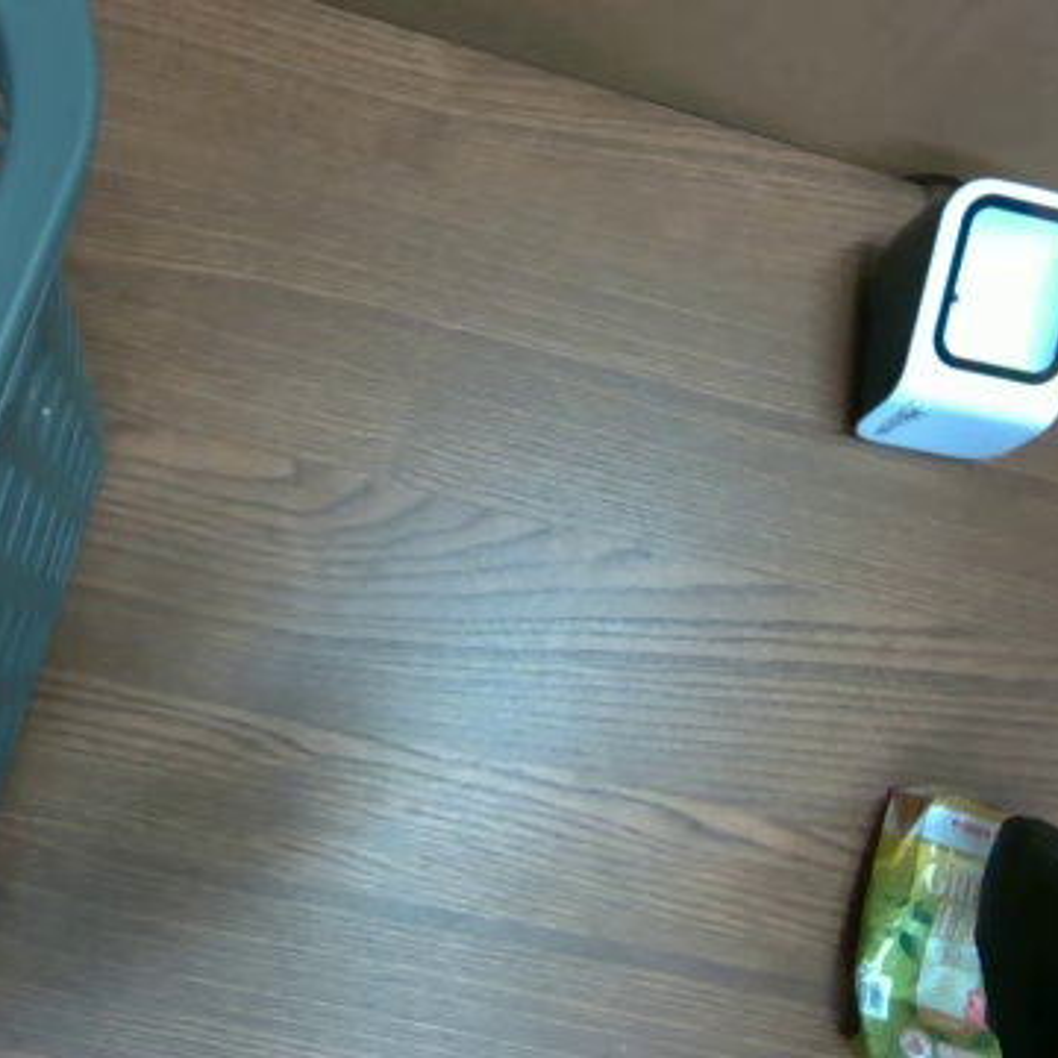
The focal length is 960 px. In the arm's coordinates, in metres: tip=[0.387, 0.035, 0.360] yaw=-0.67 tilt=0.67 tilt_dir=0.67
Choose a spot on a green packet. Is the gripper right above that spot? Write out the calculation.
Green packet: at (915, 974)
Where the gripper would land: (319, 752)
Offset right in the image ≈ 0.278 m
Offset up in the image ≈ -0.099 m
Image right, in the arm's axes = (cos(yaw), sin(yaw)) = (cos(-0.67), sin(-0.67)) = (0.784, -0.621)
Image up, in the arm's axes = (-sin(yaw), cos(yaw)) = (0.621, 0.784)
Move = offset right * image right + offset up * image up = 0.278 * (0.784, -0.621) + (-0.099) * (0.621, 0.784) = (0.156, -0.250) m
Target = tip + move = (0.387, 0.035) + (0.156, -0.250) = (0.543, -0.215) m
Distance to move = sqrt(0.156^2 + (-0.250)^2) = 0.295 m
Lined up (within 0.02 m)? 0.295 >= 0.02, so no
